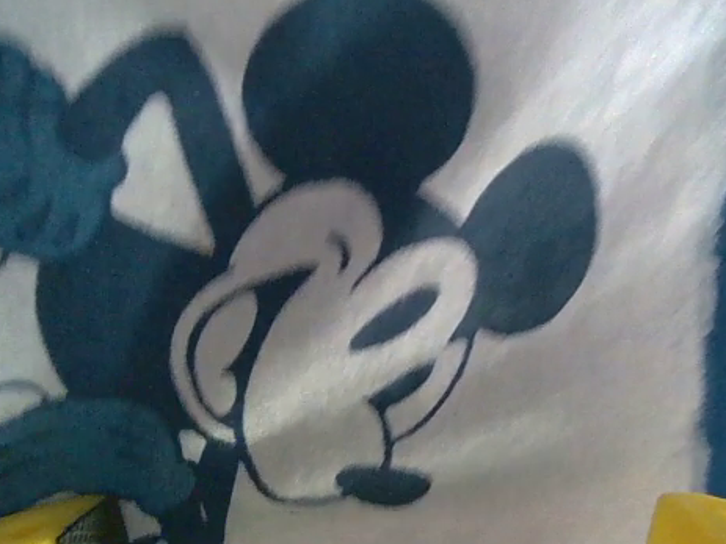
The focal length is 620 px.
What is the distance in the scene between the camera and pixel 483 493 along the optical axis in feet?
0.344

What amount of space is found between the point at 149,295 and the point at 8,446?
0.026 m

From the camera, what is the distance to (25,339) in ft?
0.253

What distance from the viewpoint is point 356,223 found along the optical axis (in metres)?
0.087

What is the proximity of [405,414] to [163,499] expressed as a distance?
3.7cm

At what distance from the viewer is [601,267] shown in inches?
3.87

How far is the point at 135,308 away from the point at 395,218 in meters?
0.037

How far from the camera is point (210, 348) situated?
85mm

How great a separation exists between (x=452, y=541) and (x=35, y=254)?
80 mm

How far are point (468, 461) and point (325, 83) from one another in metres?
0.064

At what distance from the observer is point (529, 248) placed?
9.4cm

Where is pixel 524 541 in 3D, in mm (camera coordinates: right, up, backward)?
(30, -50, -110)

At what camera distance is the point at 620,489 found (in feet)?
0.372

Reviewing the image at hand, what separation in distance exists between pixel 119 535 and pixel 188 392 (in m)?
0.026

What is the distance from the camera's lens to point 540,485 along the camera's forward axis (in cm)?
10.8

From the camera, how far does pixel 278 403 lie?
0.289ft

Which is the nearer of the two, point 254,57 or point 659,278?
point 254,57

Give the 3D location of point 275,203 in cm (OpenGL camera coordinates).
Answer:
(-1.2, 0.9, -8.3)

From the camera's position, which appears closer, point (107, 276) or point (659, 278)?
point (107, 276)

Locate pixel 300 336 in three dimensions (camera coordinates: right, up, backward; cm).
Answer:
(-0.9, -0.9, -8.8)
